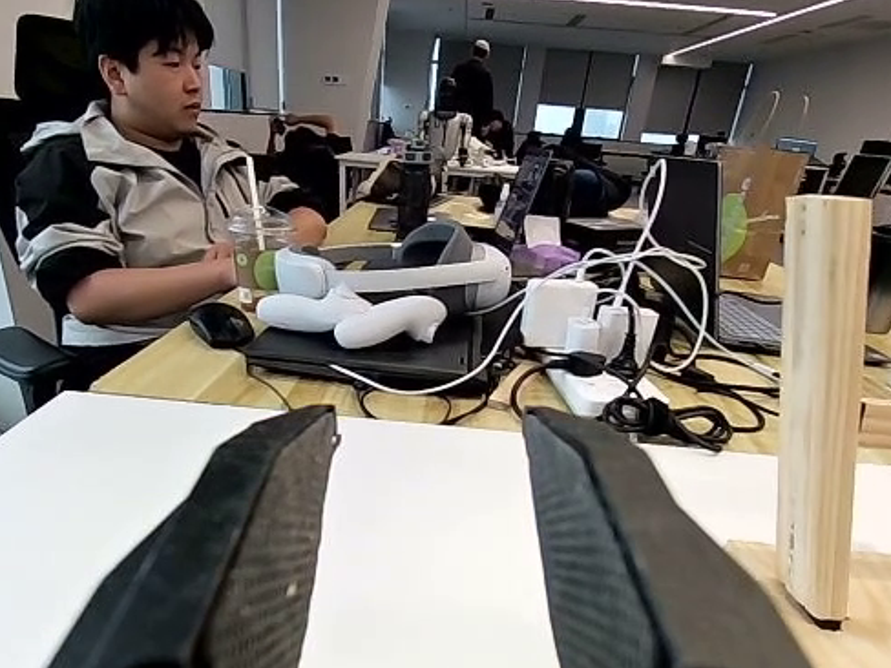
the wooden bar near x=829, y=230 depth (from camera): 229 mm
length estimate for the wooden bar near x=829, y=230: 199 mm
